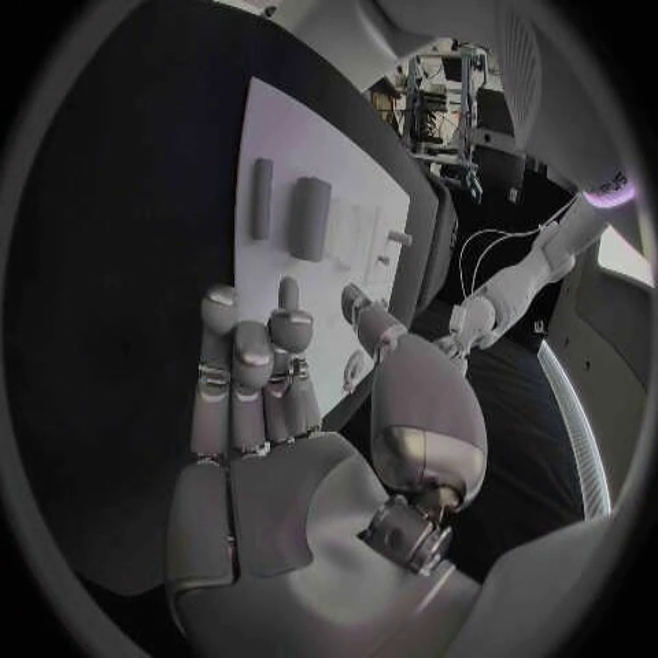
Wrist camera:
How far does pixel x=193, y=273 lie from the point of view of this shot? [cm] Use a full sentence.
In this image, the depth of pixel x=193, y=273 is roughly 12.1 cm.
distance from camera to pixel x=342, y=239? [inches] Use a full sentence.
Measured from the camera, pixel x=342, y=239 is 9.2 in away.
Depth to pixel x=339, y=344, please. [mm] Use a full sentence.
The distance from the camera to pixel x=339, y=344 is 319 mm.
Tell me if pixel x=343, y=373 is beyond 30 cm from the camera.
Yes
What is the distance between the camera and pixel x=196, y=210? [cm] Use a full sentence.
In camera coordinates, pixel x=196, y=210 has a depth of 10.7 cm.
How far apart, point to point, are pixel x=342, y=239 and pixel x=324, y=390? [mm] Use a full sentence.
The distance separating pixel x=342, y=239 and pixel x=324, y=390 is roughly 214 mm.
